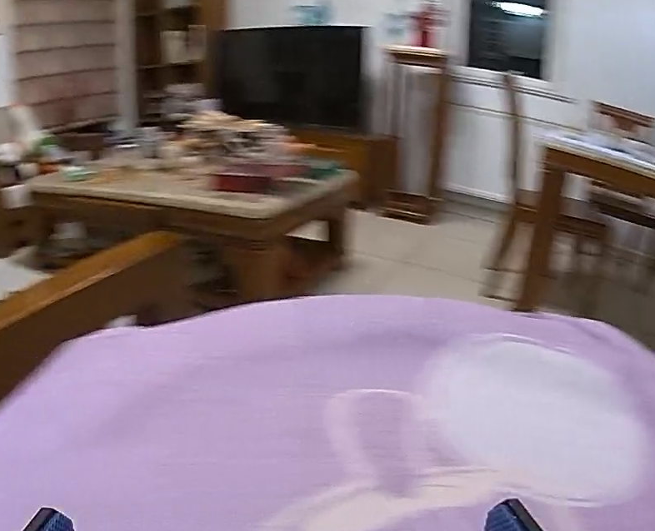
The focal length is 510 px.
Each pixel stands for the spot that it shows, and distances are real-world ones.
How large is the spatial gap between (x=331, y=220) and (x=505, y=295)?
2.755ft

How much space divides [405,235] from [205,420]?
2668 millimetres

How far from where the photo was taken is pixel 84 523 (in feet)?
0.625

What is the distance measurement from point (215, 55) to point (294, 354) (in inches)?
146.55

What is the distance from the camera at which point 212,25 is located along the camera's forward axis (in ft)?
11.822

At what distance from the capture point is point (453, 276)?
7.822ft

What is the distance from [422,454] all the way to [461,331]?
0.439 ft

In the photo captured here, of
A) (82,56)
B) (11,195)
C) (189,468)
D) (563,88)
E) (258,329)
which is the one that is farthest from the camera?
(82,56)

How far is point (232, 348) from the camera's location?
333 mm

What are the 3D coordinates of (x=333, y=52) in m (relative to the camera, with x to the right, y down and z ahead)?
(0.065, -1.421, 3.211)

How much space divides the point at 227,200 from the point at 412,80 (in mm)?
1972

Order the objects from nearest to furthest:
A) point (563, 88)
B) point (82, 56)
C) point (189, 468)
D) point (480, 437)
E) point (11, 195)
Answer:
point (189, 468), point (480, 437), point (11, 195), point (563, 88), point (82, 56)

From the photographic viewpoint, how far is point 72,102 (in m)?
3.427

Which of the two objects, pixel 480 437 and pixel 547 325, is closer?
pixel 480 437

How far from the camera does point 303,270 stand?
6.825ft

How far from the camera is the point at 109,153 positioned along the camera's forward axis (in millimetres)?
2230

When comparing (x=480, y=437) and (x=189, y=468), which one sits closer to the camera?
(x=189, y=468)

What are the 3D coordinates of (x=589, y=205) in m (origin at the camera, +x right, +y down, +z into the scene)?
(1.318, -0.352, 2.357)

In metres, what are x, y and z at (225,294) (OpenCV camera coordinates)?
(-0.362, 0.099, 1.805)

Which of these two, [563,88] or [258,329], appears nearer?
[258,329]

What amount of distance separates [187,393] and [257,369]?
4.9 cm

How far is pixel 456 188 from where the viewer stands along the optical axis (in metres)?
3.483

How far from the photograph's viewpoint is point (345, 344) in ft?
1.137
